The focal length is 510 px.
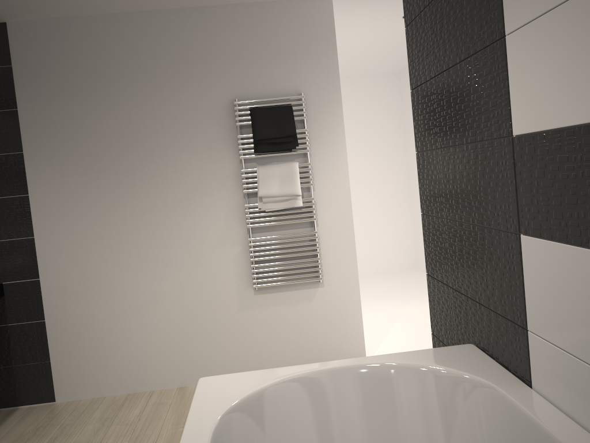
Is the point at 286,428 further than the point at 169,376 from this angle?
No

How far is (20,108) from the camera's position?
3325mm

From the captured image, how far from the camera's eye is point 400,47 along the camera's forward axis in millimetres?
5146

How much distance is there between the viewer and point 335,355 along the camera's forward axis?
11.7ft

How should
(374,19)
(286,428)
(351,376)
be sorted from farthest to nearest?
(374,19) > (351,376) > (286,428)

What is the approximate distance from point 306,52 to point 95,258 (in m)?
1.97

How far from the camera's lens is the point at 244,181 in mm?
3406

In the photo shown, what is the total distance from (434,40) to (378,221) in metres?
4.72

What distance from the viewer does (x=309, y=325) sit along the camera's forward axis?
3532mm

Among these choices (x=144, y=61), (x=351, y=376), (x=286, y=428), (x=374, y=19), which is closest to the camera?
(x=286, y=428)

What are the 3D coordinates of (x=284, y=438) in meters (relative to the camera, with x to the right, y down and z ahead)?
(-0.03, 0.76, 1.65)

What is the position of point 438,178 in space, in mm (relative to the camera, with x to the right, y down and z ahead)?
(583, -107, 2081)

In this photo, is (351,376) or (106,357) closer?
(351,376)

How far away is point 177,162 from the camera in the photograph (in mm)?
3414

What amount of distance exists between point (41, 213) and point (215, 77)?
4.78 feet

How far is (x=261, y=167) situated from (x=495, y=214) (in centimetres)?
201

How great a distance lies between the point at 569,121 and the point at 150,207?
2756 millimetres

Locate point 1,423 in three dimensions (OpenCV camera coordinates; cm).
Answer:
(-184, 137, 320)

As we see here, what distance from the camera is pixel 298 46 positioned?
3433 mm

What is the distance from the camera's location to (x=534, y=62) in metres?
1.30

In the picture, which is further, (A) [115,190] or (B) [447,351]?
(A) [115,190]

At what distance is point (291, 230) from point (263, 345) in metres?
0.82

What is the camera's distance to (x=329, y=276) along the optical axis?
353 centimetres
